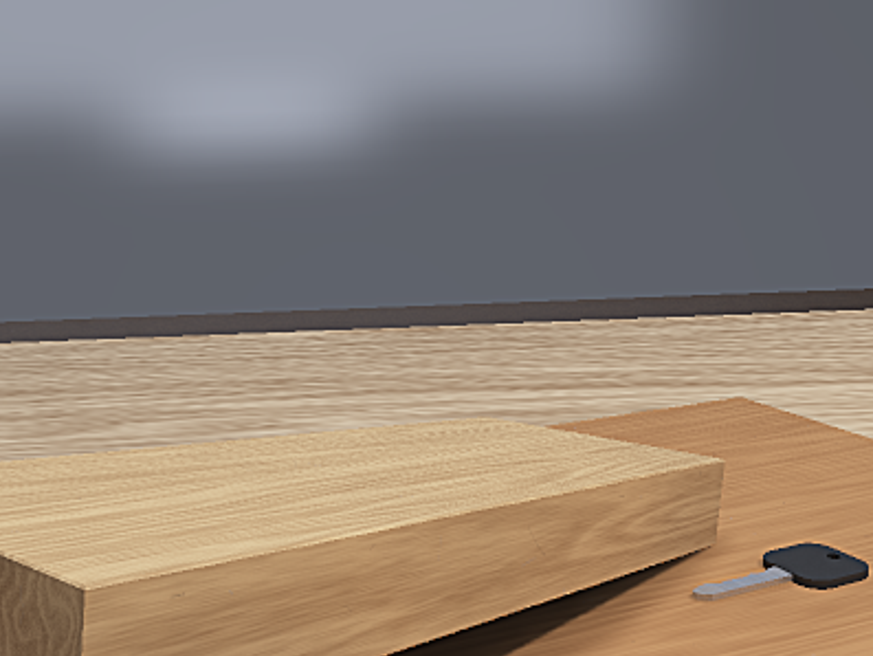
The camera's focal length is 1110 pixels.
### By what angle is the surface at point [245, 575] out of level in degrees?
90

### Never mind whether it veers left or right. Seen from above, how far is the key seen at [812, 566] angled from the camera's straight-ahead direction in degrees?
63

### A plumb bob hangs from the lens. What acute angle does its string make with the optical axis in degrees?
79

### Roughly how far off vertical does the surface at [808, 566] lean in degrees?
88

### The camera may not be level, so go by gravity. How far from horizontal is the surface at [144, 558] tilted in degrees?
10

